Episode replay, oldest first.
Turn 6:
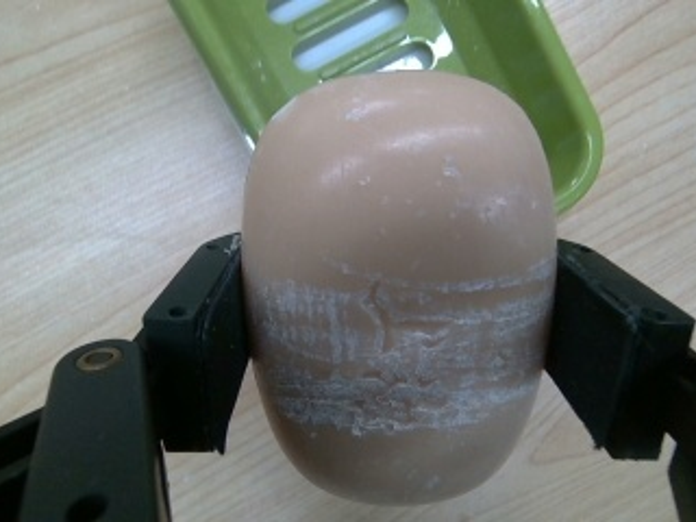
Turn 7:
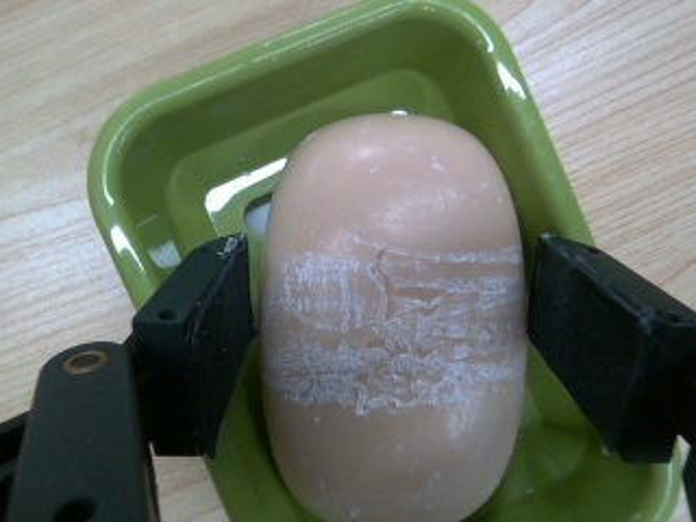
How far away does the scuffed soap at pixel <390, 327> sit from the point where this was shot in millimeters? Approximately 78 millimetres.
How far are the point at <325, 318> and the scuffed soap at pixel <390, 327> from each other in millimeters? Roughly 11 millimetres in a straight line.
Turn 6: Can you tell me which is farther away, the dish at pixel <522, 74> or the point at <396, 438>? The dish at pixel <522, 74> is farther.
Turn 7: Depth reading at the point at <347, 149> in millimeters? It's about 81 millimetres away.
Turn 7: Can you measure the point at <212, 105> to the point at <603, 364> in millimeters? Looks like 83 millimetres.
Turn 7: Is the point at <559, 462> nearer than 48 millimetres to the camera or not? nope
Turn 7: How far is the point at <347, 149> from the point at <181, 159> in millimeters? Roughly 48 millimetres.
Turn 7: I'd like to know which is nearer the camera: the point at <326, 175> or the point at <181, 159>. Pretty sure it's the point at <326, 175>.
